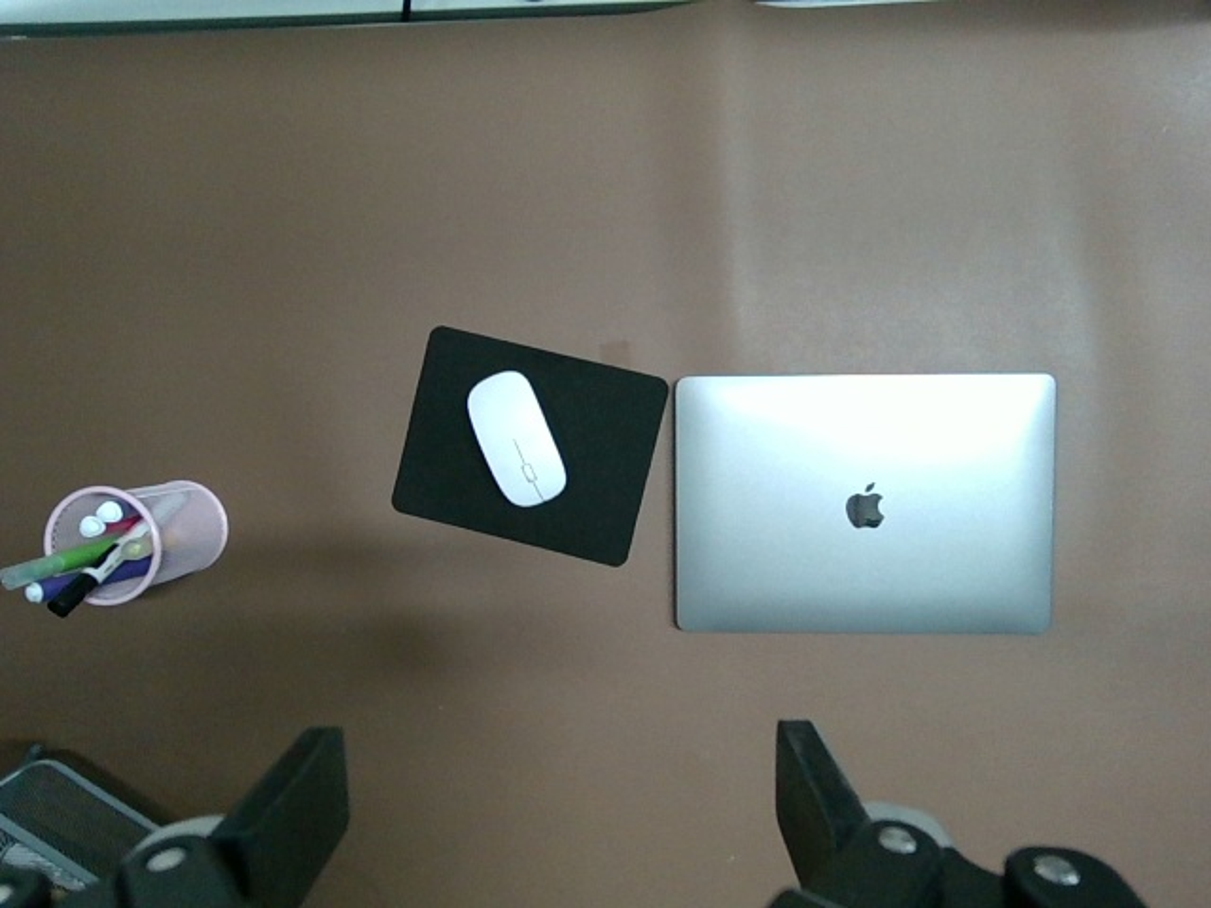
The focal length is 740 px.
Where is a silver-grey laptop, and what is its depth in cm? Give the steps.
Pixel: (852, 502)
Endpoints: (676, 504), (1053, 504)
Size in the image = 1053 - 676 = 377 px
Actual size ≈ 30.2 cm
Depth = focal length * actual size / size in the image = 740 * 30.2 / 377 = 59.3 cm
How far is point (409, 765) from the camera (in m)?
0.64
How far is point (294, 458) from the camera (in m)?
0.63
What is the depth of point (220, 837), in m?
0.11
